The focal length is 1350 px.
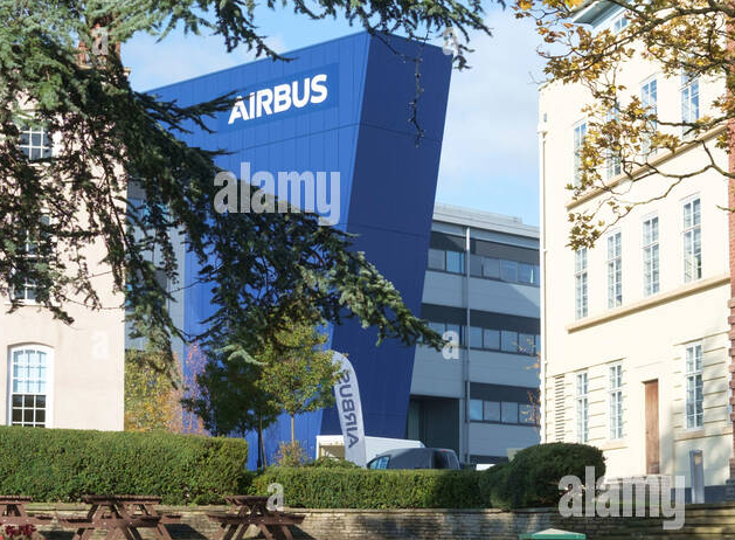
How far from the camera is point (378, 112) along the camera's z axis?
180 ft

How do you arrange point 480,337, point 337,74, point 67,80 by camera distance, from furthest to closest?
1. point 480,337
2. point 337,74
3. point 67,80

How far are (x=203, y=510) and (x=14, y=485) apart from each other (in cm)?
444

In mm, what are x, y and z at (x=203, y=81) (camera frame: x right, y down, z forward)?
(-7500, -8653, 61540)

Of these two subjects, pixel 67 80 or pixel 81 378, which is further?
pixel 81 378

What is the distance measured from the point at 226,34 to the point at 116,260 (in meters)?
2.91

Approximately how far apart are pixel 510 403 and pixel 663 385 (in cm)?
4432

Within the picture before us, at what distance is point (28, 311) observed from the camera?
3263 centimetres

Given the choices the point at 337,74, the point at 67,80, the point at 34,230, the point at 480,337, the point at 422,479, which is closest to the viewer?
the point at 67,80

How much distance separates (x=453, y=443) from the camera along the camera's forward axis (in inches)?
2909

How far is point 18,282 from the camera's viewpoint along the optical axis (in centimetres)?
1412

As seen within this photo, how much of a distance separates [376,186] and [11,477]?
29750 millimetres

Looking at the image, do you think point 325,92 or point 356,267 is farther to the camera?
point 325,92

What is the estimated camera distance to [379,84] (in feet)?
179

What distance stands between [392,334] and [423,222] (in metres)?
43.9

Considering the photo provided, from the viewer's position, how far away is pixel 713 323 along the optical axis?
3089cm

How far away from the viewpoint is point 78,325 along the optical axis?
32905mm

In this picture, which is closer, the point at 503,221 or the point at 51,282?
the point at 51,282

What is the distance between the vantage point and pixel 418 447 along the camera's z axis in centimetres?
4582

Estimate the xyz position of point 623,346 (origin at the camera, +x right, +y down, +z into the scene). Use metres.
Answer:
(6.57, 1.97, 35.40)

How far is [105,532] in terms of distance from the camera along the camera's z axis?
21.8m

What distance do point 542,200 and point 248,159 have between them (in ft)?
70.1

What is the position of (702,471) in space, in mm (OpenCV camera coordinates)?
(7236, 4360, 29921)
